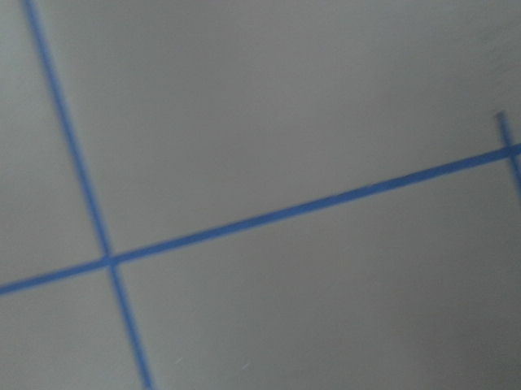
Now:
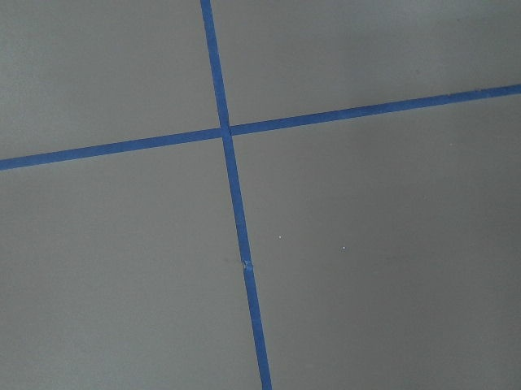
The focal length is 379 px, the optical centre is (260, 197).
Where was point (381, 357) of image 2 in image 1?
out of view
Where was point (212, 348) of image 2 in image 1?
out of view
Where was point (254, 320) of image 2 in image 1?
out of view
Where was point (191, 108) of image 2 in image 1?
[53, 259]
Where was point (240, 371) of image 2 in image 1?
out of view
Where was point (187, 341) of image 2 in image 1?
out of view
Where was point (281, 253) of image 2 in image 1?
out of view
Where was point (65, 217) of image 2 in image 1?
out of view
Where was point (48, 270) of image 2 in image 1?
out of view
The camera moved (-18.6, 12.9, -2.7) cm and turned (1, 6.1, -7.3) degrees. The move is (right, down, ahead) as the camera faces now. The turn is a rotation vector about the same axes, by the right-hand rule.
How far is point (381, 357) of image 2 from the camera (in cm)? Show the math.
Match in image 1: out of view, so can't triangulate
Estimated depth ≈ 38.4 cm
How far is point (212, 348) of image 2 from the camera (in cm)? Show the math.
Match in image 1: out of view, so can't triangulate
Estimated depth ≈ 37.7 cm
